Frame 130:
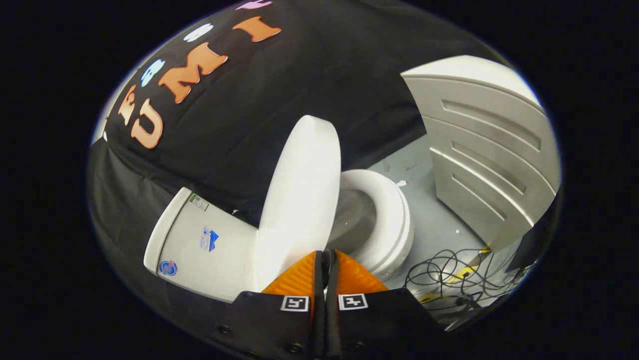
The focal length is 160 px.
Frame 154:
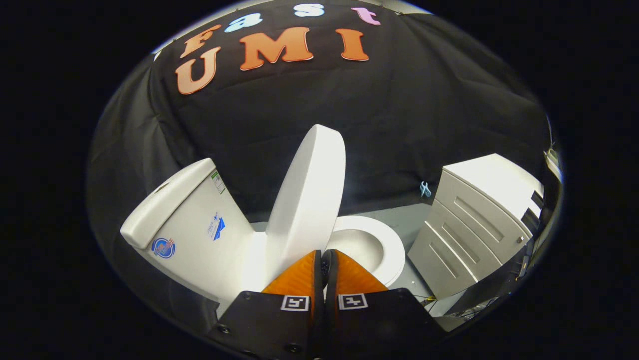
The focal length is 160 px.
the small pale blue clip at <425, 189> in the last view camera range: 1.322 m
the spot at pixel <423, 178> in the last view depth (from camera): 1.236 m
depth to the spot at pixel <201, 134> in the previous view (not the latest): 0.777 m
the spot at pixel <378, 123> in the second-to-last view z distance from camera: 1.075 m
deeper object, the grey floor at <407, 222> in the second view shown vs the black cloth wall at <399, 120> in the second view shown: the grey floor
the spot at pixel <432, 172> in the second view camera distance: 1.205 m
